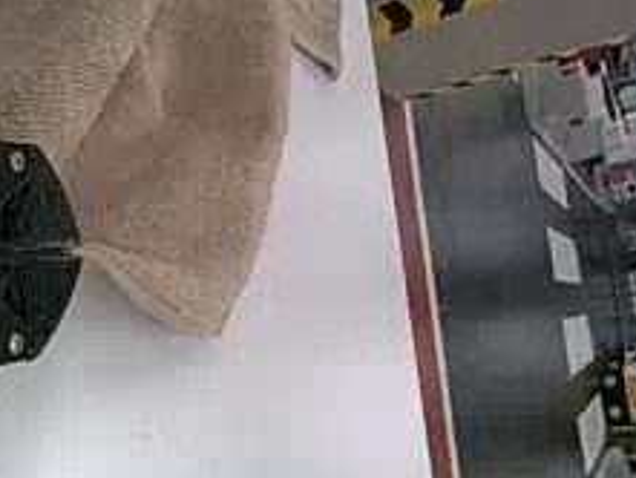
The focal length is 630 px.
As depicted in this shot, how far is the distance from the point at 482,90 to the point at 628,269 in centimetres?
1060.9

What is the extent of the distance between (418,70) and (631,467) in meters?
7.357

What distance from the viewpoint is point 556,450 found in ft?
16.631

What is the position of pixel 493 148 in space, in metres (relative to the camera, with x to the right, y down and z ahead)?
(1.337, -0.694, 4.862)

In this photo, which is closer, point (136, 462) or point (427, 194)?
point (136, 462)

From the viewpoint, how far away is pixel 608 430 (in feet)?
25.674

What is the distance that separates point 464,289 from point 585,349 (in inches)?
179.35

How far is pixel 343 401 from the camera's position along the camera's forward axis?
1.298 ft

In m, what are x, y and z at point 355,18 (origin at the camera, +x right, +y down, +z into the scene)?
(0.031, -0.186, 0.532)

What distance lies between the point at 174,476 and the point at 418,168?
300.6 centimetres

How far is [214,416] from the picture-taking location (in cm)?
29.1

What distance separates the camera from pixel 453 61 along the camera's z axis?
8.572 ft

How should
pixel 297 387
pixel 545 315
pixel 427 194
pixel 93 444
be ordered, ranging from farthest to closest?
pixel 545 315, pixel 427 194, pixel 297 387, pixel 93 444

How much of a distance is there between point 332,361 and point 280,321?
59mm

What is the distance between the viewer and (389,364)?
464 millimetres

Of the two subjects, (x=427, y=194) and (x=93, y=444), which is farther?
(x=427, y=194)

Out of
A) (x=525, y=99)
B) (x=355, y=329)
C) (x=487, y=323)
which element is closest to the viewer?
(x=355, y=329)

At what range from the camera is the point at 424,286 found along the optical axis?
9.678 feet

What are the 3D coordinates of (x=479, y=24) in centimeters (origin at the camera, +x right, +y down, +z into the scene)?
(58.2, -77.9, 230.3)

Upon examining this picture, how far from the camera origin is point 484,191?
14.354ft

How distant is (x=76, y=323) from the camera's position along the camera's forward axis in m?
0.236

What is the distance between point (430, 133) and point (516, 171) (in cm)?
232.7

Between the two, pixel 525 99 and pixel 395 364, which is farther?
pixel 525 99
